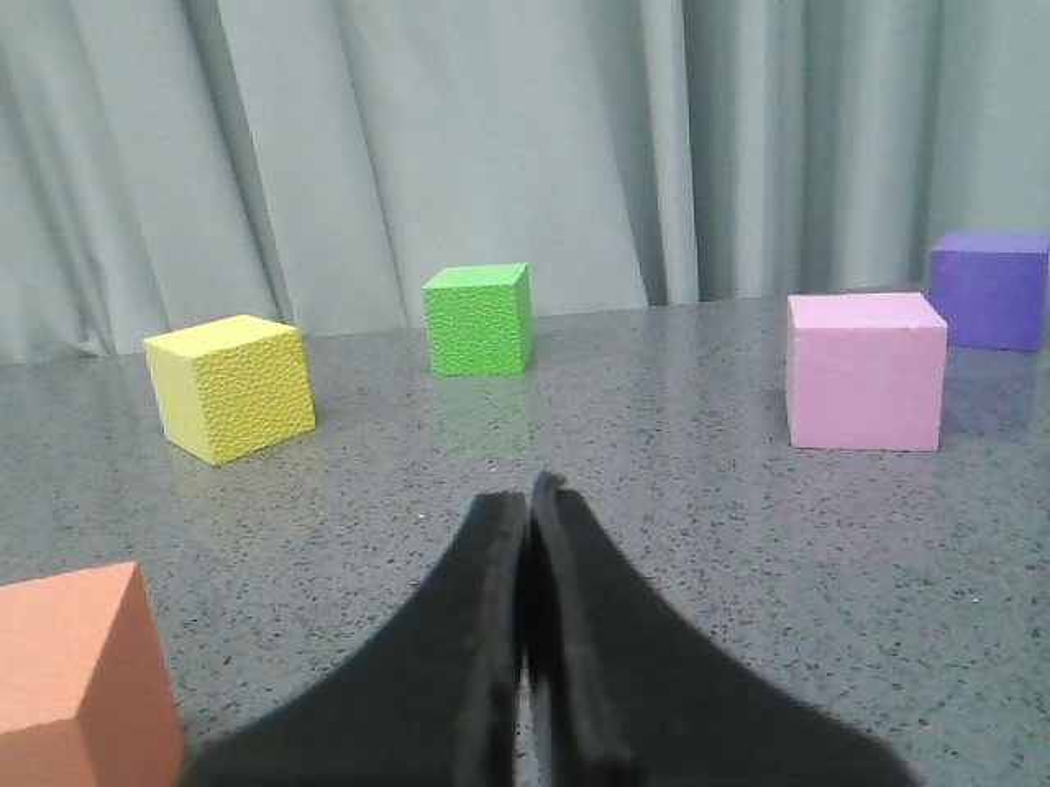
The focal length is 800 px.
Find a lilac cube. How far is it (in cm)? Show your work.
Position in the image: (986, 274)
Edge pixels: (984, 346), (992, 233)
Size in pixels = sqrt((992 - 984)**2 + (346 - 233)**2) = 113 px
True size ~ 7.1 cm
Distance = focal length * true size / size in pixels = 800 * 7.1 / 113 = 50.3 cm
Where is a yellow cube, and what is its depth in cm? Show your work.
Position in the image: (232, 384)
Edge pixels: (160, 406), (306, 370)
Size in pixels = sqrt((306 - 160)**2 + (406 - 370)**2) = 150 px
True size ~ 8.3 cm
Distance = focal length * true size / size in pixels = 800 * 8.3 / 150 = 44.3 cm
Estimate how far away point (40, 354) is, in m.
0.65
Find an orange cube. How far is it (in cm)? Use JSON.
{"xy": [89, 717], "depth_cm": 16.4}
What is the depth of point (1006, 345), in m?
0.48
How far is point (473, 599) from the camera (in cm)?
8.5
